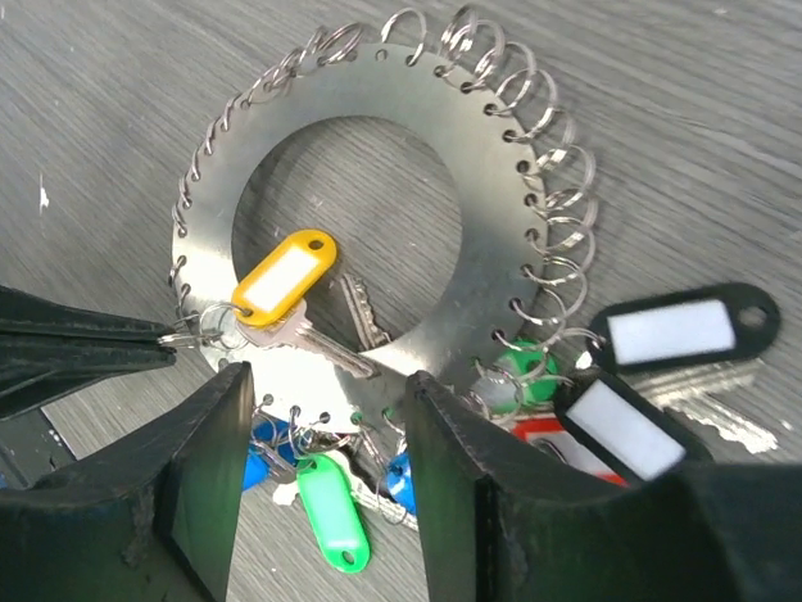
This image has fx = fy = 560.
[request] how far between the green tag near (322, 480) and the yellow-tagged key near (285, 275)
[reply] 80 millimeters
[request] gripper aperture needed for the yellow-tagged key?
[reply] 21 millimeters
